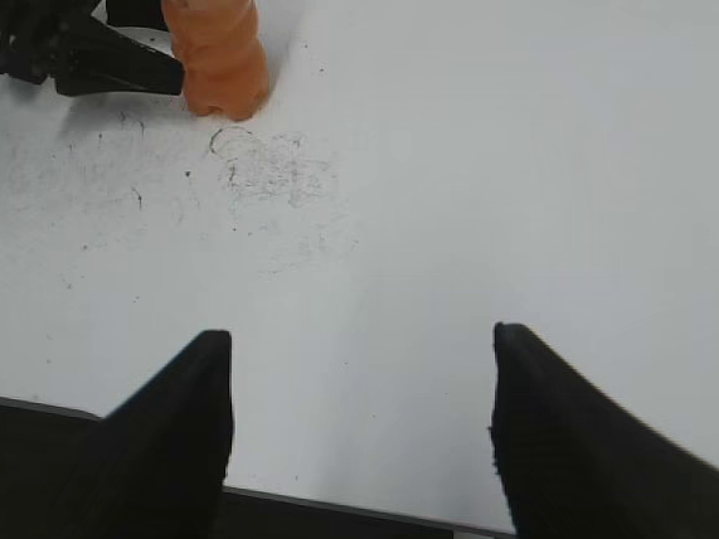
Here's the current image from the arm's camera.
### Could you tell me how far apart the spot at pixel (39, 514) and the bottle seen at (215, 45) really are? Give it in m. Return JSON.
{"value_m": 0.354}

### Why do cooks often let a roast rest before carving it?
Resting helps the meat hold on to more of its juices when it is cut.

### Tell me the distance from the camera to the bottle seen at (215, 45). Give it in m. Return JSON.
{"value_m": 0.378}

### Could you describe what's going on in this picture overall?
A mostly bare white surface with some dark scuffs and specks fills the view, and two dark gripper fingers reach in from the bottom. Near the top left there is an orange, bottle-like object with a black pointed item beside it. A dark area shows beyond the edge of the surface at the bottom.

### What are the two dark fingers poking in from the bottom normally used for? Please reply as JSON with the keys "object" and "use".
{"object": "gripper fingers", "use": "grasping and holding objects"}

